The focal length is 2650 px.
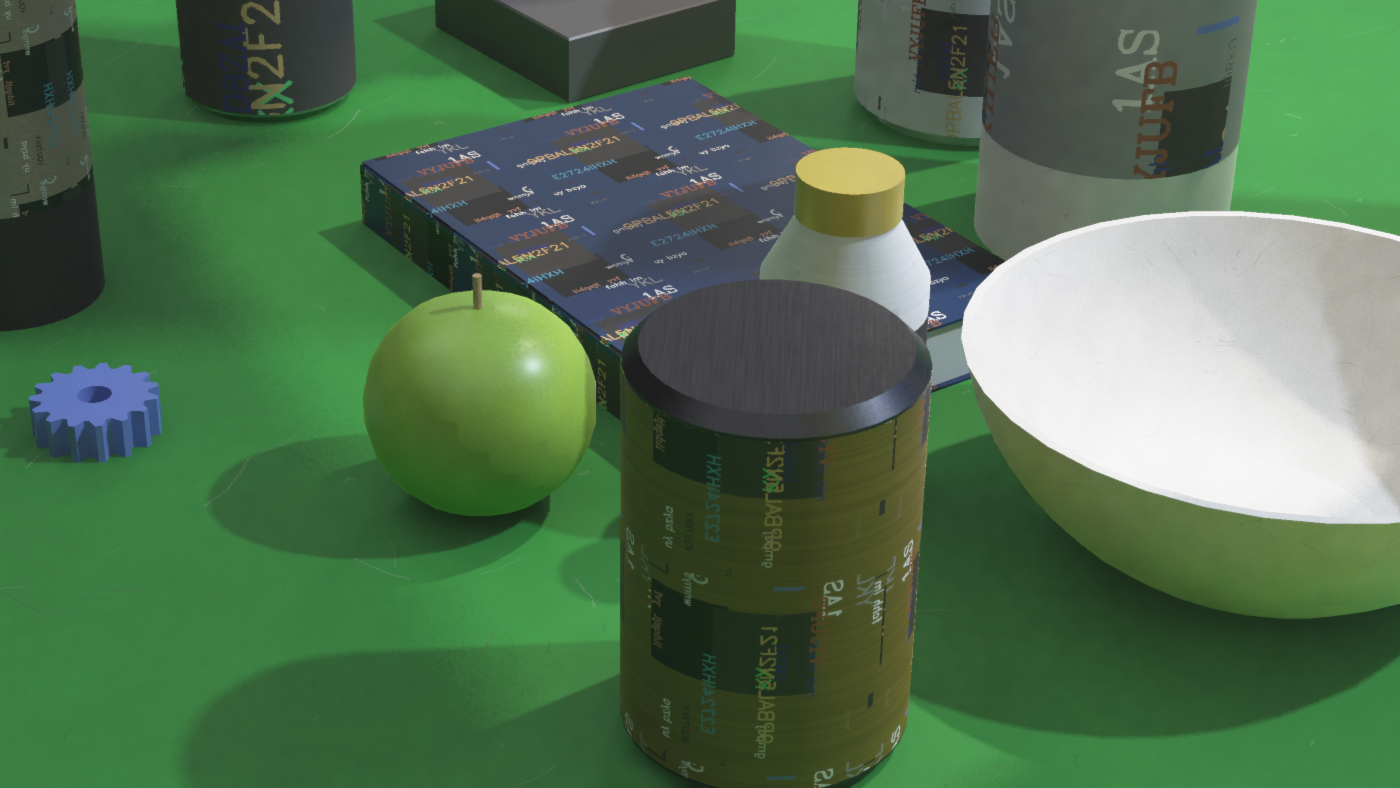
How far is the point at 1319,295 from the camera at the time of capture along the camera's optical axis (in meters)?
0.802

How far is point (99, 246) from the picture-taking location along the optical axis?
87.1 centimetres

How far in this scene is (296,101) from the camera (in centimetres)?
99.1

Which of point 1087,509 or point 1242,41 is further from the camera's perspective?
point 1242,41

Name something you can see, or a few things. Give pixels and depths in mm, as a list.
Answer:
- bowl (1207,403): 801 mm
- can (770,532): 609 mm

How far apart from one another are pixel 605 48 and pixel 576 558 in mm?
326

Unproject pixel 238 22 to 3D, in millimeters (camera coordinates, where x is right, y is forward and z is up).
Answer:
(-170, 972, 136)

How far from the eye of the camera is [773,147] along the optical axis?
929mm

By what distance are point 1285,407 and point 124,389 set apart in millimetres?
350

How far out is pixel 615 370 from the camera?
0.804m

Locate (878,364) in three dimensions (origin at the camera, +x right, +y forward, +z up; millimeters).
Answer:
(42, 618, 7)

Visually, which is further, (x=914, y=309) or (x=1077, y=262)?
(x=1077, y=262)

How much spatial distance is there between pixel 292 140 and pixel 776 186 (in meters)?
0.197

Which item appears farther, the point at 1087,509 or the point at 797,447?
the point at 1087,509

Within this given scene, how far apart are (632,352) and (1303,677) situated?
21.0 centimetres

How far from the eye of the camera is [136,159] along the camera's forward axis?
0.966 meters

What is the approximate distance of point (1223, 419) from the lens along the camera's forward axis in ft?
2.622

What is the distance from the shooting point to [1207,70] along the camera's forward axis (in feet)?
2.823
